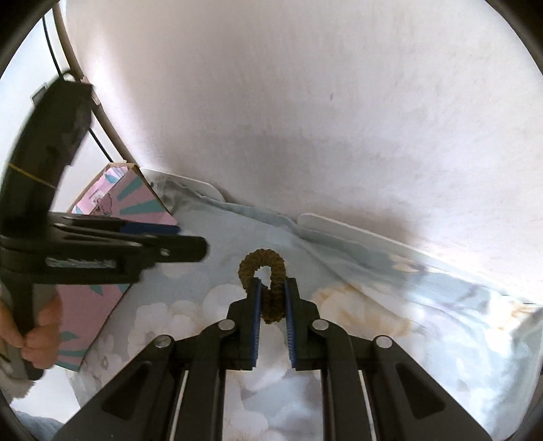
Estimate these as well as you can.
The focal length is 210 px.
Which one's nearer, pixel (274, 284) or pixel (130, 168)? pixel (274, 284)
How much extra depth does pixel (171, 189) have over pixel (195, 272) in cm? 9.7 cm
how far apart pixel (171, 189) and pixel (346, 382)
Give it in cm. 32.1 cm
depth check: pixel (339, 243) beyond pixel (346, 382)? yes
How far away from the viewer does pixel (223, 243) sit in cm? 21.0 cm
